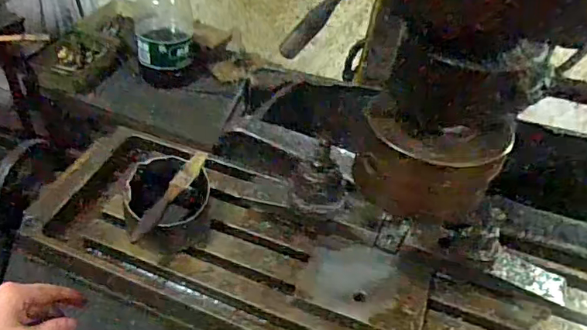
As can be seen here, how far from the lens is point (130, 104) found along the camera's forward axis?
66.14 inches

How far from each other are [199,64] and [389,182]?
1146 millimetres

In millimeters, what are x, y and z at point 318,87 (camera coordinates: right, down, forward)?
(31, -113, 799)

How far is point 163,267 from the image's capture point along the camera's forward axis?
0.541m

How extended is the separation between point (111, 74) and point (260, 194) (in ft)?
4.037

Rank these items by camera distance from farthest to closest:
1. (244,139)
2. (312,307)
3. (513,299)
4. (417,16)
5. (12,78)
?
(12,78) > (244,139) > (513,299) > (312,307) > (417,16)

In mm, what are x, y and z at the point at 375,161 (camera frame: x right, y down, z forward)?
(83, -1, 565)

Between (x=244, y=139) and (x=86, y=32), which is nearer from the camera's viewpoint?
(x=244, y=139)

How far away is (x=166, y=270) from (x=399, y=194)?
10.53 inches

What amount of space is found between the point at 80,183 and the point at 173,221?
0.575 ft

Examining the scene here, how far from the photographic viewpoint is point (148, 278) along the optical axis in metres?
0.531

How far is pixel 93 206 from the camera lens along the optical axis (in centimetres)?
61.5

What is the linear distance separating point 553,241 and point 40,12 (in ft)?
6.817

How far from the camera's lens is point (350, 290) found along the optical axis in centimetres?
54.4

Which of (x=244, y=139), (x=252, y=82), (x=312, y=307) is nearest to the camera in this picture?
(x=312, y=307)

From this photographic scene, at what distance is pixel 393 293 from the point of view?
546 millimetres

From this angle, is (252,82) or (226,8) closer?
(252,82)

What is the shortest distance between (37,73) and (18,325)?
4.594ft

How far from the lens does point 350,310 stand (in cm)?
52.1

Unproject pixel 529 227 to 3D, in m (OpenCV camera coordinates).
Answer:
(0.265, 0.076, 0.632)

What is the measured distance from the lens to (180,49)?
1521 millimetres

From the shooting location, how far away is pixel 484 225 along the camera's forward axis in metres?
0.546

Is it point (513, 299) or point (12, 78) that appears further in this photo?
point (12, 78)
